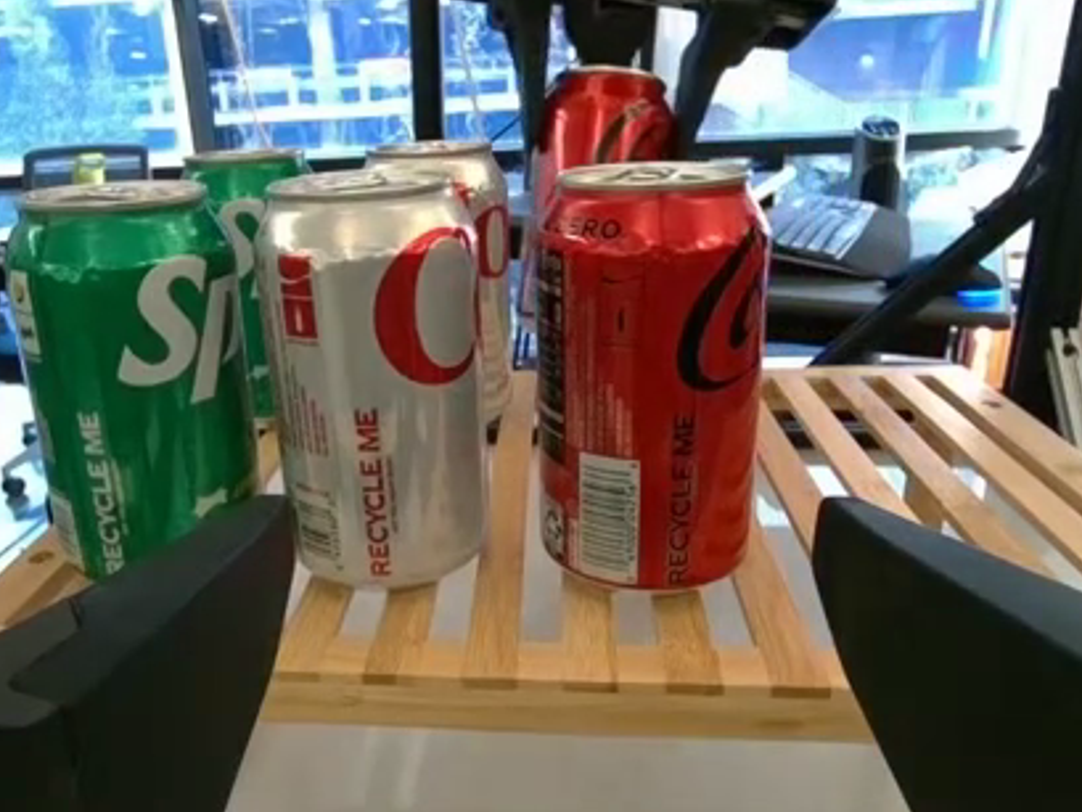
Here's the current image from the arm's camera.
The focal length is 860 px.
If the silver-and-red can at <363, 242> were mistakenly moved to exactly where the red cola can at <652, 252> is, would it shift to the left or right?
right
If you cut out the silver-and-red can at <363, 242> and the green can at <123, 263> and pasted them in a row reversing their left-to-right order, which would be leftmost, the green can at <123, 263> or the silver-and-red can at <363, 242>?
the silver-and-red can
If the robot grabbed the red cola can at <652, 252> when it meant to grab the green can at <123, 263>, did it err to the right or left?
right
